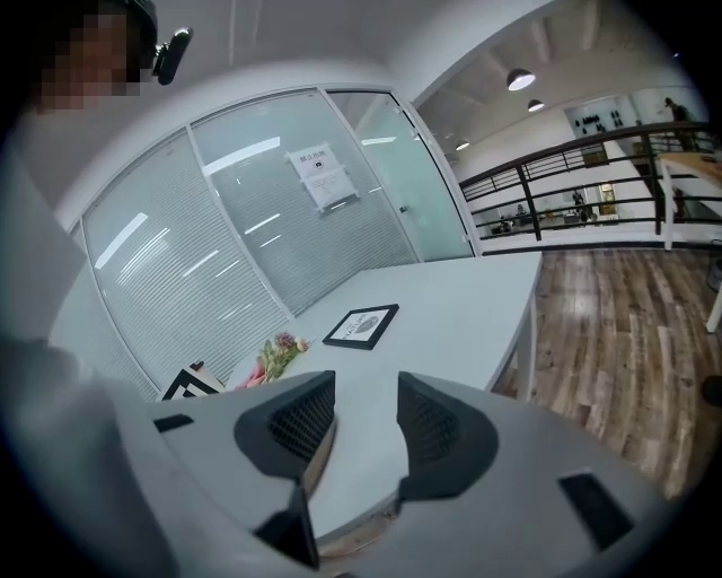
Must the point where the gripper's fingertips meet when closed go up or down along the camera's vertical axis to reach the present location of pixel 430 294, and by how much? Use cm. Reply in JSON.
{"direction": "up", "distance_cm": 4.2}

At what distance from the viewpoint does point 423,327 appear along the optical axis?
1.074 feet

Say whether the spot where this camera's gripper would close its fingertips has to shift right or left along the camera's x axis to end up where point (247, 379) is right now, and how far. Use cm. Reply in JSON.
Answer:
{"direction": "left", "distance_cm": 39.8}

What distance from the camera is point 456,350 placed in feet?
0.777

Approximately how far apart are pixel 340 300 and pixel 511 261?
0.675 meters

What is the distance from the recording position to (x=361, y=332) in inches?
16.90

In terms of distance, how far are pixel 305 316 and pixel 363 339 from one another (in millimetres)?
599

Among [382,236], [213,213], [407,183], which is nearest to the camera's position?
[213,213]

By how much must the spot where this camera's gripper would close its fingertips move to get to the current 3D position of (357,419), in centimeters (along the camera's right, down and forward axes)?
(-0.3, 14.1, 11.3)

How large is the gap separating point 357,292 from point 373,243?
1.954 ft

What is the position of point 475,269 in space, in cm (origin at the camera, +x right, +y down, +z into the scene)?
(29.4, -5.5, 40.0)

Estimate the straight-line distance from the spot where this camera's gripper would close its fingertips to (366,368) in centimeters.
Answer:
22.9

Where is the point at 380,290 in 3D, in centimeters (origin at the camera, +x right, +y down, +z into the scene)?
(6.3, 0.3, 63.2)

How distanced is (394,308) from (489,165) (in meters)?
4.969

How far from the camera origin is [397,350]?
0.311 m

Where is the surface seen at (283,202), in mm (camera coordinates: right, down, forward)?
(-503, -549, 943)

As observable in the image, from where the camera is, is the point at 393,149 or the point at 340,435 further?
the point at 393,149

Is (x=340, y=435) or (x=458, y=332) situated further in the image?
(x=458, y=332)

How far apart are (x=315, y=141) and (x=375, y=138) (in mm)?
575

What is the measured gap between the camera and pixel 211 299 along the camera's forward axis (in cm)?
78.6

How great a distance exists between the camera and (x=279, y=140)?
0.878 metres

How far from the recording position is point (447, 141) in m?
3.438

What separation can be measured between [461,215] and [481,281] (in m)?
1.763

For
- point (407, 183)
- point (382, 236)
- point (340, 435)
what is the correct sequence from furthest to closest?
1. point (407, 183)
2. point (382, 236)
3. point (340, 435)

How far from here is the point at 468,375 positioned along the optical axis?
0.625 feet

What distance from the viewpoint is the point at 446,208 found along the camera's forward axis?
5.251 feet

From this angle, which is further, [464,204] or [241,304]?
[464,204]
